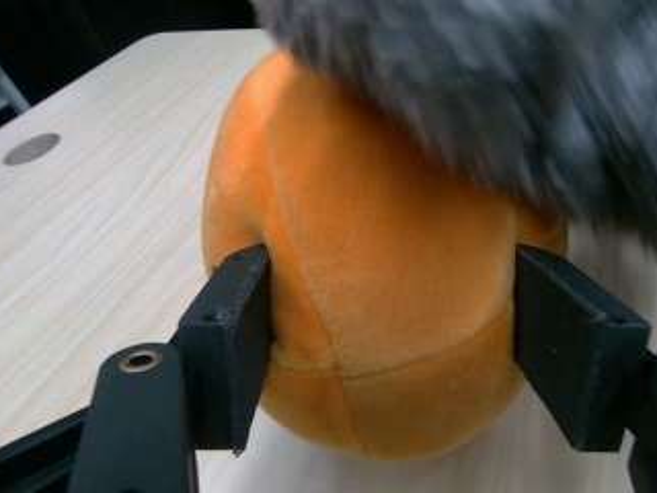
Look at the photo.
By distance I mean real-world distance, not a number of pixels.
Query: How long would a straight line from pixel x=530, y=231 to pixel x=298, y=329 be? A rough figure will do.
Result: 0.05m
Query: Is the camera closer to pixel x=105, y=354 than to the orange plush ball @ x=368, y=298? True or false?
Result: false
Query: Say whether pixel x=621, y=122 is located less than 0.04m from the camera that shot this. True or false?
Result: false
